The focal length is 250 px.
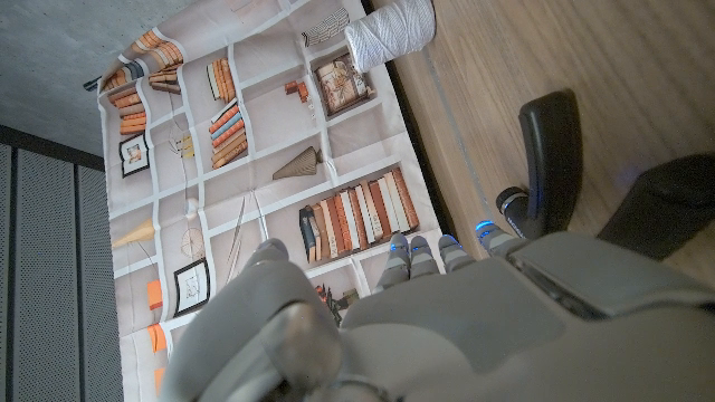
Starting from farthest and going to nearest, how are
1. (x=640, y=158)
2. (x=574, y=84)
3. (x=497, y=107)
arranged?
(x=497, y=107), (x=574, y=84), (x=640, y=158)

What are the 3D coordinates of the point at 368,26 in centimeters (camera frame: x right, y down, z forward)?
(1.1, -19.4, 28.0)

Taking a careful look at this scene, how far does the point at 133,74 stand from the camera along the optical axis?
0.751 metres

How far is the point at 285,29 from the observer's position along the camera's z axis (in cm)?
71.4

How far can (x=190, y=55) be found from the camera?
2.450ft

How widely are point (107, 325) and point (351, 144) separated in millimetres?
1411

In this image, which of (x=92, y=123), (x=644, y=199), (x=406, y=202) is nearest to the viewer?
(x=644, y=199)

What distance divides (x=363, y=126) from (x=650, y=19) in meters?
0.518

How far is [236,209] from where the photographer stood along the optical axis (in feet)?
2.021

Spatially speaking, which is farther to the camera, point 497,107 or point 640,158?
point 497,107

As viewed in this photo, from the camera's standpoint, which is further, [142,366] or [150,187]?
[150,187]

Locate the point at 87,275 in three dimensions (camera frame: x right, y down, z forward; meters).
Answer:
(-1.240, 0.260, 1.133)

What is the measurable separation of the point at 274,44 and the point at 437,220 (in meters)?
0.632

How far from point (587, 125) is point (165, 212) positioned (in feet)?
2.707

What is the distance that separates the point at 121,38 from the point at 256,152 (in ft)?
2.399

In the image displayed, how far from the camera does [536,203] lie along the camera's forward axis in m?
0.151

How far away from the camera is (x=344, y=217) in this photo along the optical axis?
1.816 feet

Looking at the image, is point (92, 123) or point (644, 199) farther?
point (92, 123)

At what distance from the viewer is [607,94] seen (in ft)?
0.369

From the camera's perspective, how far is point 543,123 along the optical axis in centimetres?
13.1

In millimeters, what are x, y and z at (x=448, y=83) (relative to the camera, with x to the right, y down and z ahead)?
(108, -144, 298)

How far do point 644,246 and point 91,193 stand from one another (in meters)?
1.833

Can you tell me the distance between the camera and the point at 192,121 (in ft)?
2.263
